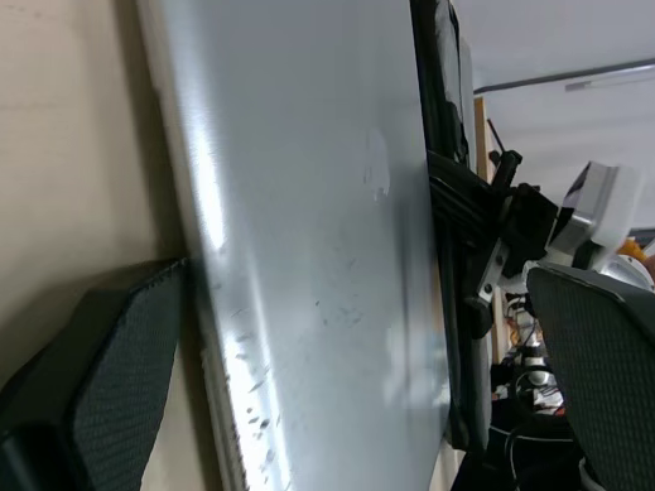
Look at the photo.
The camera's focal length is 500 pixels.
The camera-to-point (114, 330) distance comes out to 2.5 in.
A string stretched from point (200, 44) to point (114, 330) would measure 2.0 in.
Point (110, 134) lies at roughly 3.3 in from the camera.
